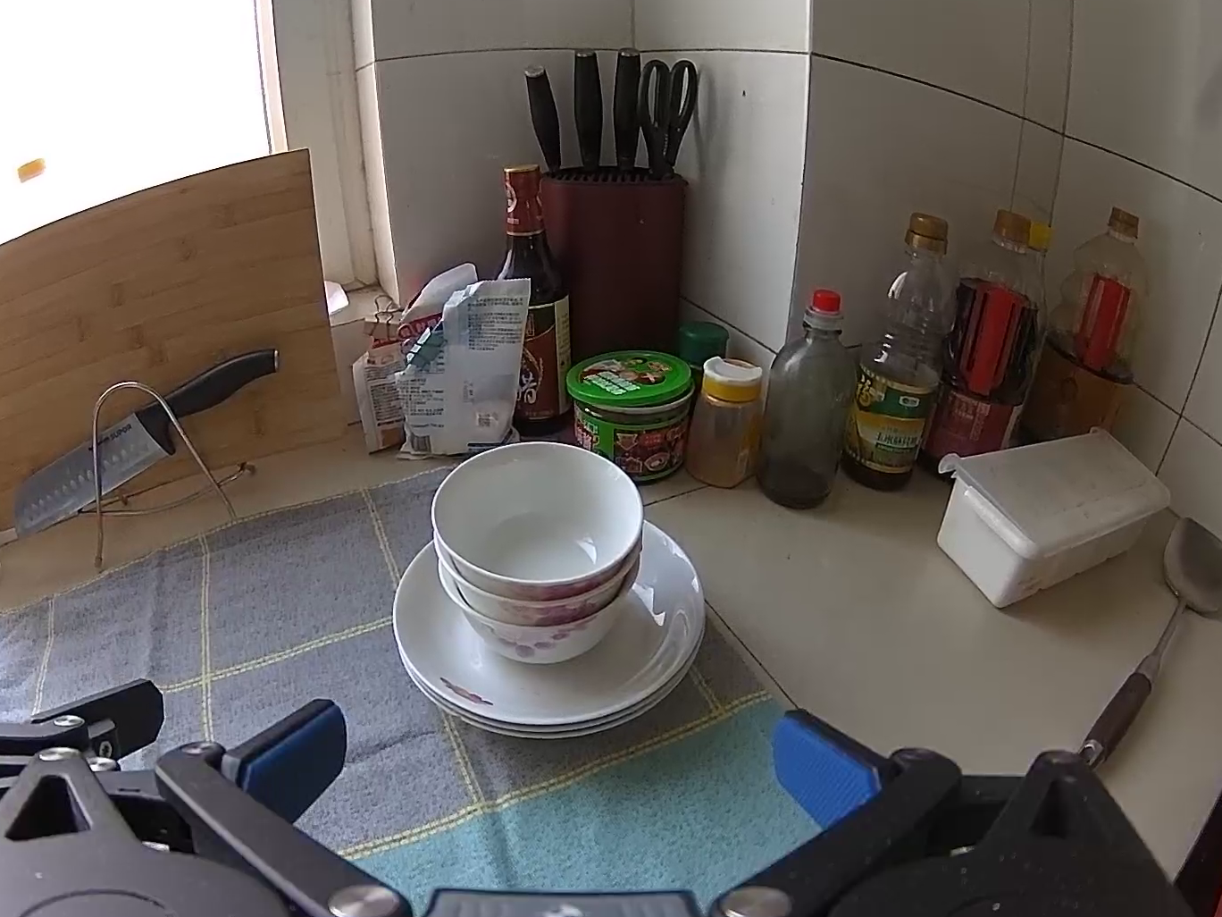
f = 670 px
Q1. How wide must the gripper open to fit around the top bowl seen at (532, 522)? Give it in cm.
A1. 10.9 cm.

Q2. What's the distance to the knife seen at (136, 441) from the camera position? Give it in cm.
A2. 46.1 cm.

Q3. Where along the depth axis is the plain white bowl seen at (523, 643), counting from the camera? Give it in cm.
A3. 34.6 cm.

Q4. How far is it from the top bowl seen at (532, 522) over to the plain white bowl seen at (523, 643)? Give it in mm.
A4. 76 mm.

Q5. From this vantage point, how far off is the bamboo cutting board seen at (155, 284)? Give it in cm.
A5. 43.6 cm.

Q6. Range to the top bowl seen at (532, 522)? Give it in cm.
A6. 38.5 cm.

